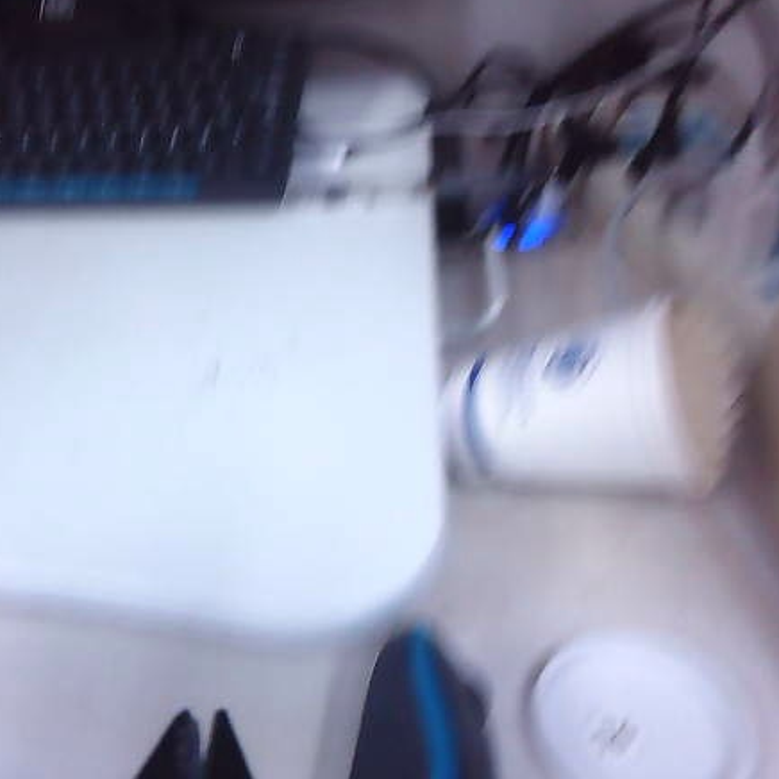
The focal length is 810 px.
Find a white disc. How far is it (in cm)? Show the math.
Location: (638, 703)
Edge pixels: (528, 732), (753, 721)
Apparent span = √((753 - 528)² + (732 - 721)²) = 225 px
True span ≈ 7.6 cm
Distance from the camera = focal length · true span / apparent span = 810 · 7.6 / 225 = 27.4 cm
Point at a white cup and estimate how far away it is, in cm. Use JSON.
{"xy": [579, 410], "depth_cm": 30.8}
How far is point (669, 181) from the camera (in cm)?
44.3
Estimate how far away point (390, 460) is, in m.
0.318
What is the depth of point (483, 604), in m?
0.327
